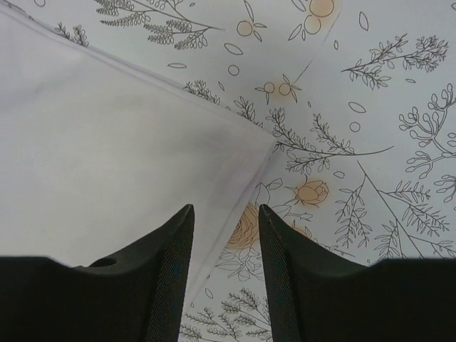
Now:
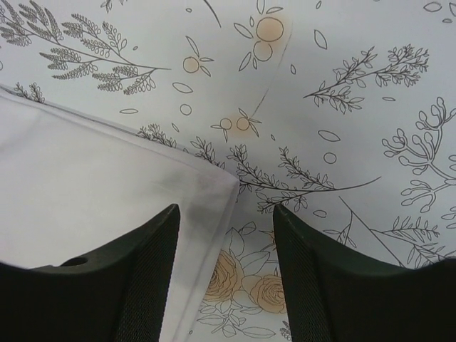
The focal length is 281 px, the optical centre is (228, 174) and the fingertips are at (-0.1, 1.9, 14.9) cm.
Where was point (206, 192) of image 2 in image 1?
[242, 149]
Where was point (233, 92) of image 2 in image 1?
[280, 59]
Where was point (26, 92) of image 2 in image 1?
[68, 34]
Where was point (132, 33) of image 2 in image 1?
out of view
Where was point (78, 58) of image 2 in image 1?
[130, 6]
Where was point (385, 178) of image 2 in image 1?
[396, 148]
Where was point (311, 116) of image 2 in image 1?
[344, 88]
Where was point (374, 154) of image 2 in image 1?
[391, 127]
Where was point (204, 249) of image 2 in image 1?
[232, 203]
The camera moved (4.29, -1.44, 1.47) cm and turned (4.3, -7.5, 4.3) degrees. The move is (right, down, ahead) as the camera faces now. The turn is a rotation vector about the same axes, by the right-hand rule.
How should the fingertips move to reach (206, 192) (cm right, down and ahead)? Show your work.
Same point in image 1: (242, 149)
Lens distortion: small
With the camera's turn undone = (242, 149) rotated by (-4.3, 7.5, -4.3) degrees = (278, 168)
Parallax in x = 278 - 206 = 72 px
Pixels from centre = 278 - 228 = 50 px
Depth = (focal length × move right - pixels from centre × move ahead) / parallax = (281 × 4.29 - 50 × 1.47) / 72 = (1205.49 - 73.5) / 72 = 1131.99 / 72 = 15.7 cm
Right of the camera = (x - centre x) × depth / focal length = (206 - 228) × 15.7 / 281 = -1.2 cm
Down from the camera = (y - centre y) × depth / focal length = (192 - 174) × 15.7 / 281 = 1.0 cm
Offset = (right, down, depth) - fingertips = (-1.2, 1.0, 15.7) - (-0.1, 1.9, 14.9) = (-1.1, -0.9, 0.8) cm
Would closing now pinch that exact spot? maybe
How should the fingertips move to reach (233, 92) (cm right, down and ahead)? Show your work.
Same point in image 1: (280, 59)
Lens distortion: small
With the camera's turn undone = (280, 59) rotated by (-4.3, 7.5, -4.3) degrees = (309, 75)
Parallax in x = 309 - 233 = 76 px
Pixels from centre = 309 - 228 = 81 px
Depth = (focal length × move right - pixels from centre × move ahead) / parallax = (281 × 4.29 - 81 × 1.47) / 76 = (1205.49 - 119.07) / 76 = 1086.42 / 76 = 14.3 cm
Right of the camera = (x - centre x) × depth / focal length = (233 - 228) × 14.3 / 281 = 0.3 cm
Down from the camera = (y - centre y) × depth / focal length = (92 - 174) × 14.3 / 281 = -4.2 cm
Offset = (right, down, depth) - fingertips = (0.3, -4.2, 14.3) - (-0.1, 1.9, 14.9) = (0.4, -6.1, -0.6) cm
Would closing now pinch that exact spot? no
